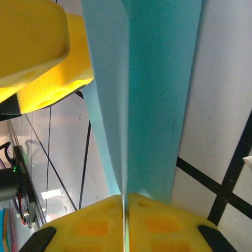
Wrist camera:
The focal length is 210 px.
Figure out the distance from the fingertips to the plane at (157,94). Roughly is fine. Say it as you would aloud. Five centimetres.
